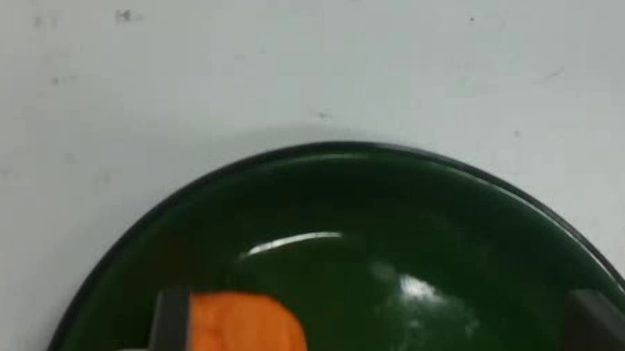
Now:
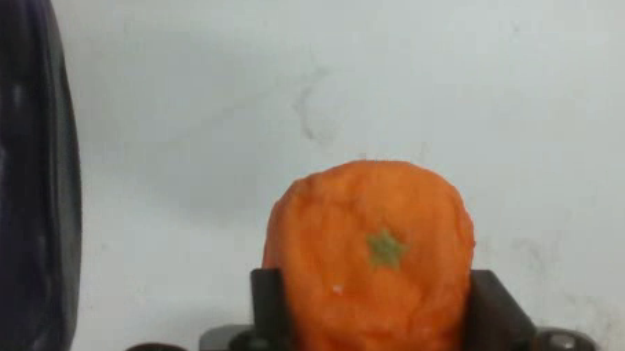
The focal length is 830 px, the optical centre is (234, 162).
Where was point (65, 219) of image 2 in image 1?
out of view
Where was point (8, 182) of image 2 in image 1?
out of view
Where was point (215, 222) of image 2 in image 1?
out of view
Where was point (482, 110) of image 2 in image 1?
out of view
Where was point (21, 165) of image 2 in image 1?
out of view
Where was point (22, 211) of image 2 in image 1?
out of view
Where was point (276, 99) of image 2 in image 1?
out of view
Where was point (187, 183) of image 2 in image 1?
out of view
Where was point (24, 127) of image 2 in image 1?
out of view
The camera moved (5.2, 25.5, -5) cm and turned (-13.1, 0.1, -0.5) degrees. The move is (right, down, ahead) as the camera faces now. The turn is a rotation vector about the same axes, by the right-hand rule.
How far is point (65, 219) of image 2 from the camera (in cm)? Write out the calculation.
Same point in image 1: out of view, so can't triangulate
Estimated depth ≈ 31.2 cm
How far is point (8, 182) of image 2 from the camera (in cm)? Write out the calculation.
Same point in image 1: out of view, so can't triangulate
Estimated depth ≈ 30.2 cm
